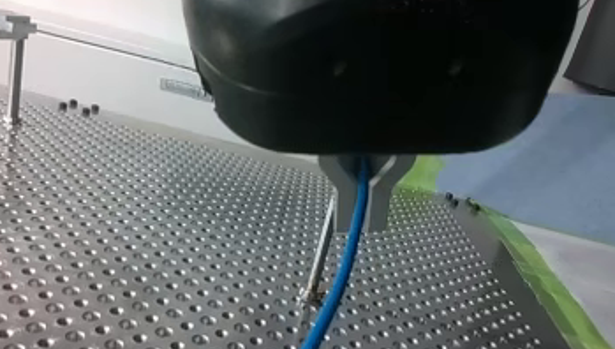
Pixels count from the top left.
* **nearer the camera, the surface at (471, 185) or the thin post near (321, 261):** The thin post near (321, 261)
